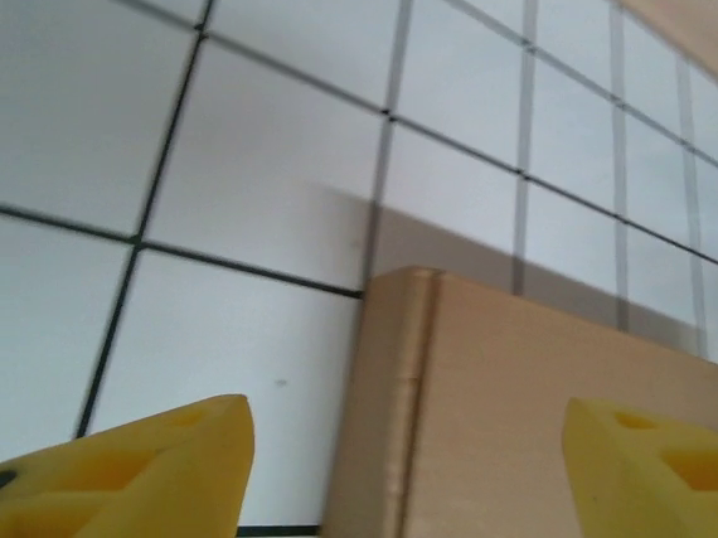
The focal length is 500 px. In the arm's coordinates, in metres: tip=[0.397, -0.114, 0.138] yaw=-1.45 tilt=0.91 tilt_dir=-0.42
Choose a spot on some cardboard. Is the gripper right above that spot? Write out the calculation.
Cardboard: pixel (469, 371)
Where the gripper would land: (226, 400)
Gap right in the picture ~ 0.081 m
Gap up in the picture ~ 0.011 m
Picture right, in the arm's axes = (cos(yaw), sin(yaw)) = (cos(-1.45), sin(-1.45)) = (0.121, -0.993)
Picture up, in the arm's axes = (-sin(yaw), cos(yaw)) = (0.993, 0.121)
Move = gap right * picture right + gap up * picture up = 0.081 * (0.121, -0.993) + 0.011 * (0.993, 0.121) = (0.021, -0.079) m
New position = tip + move = (0.397, -0.114) + (0.021, -0.079) = (0.418, -0.193) m
Length of the move = sqrt(0.021**2 + (-0.079)**2) = 0.082 m
Lined up (within 0.02 m)? 0.082 >= 0.02, so no
